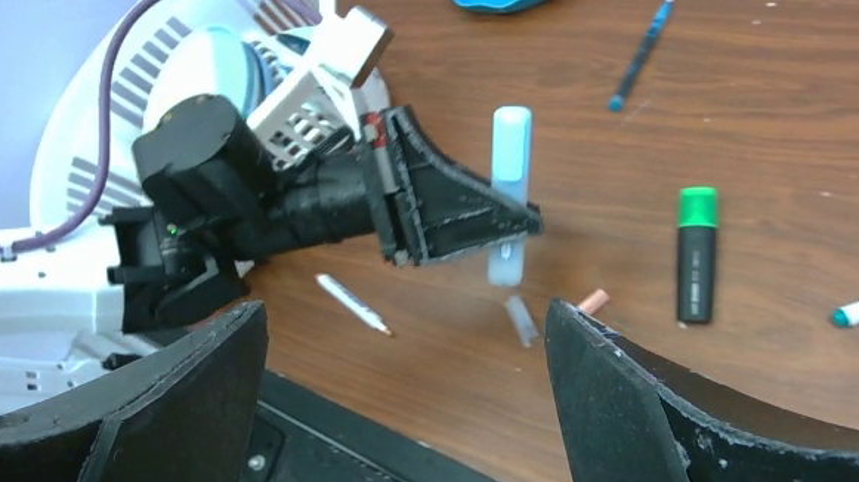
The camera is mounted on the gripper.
the cap at (x=697, y=200) offset from gripper (L/R): Right 0.22 metres
fingers to the cap at (x=697, y=200) forward along the tool axis: 0.23 metres
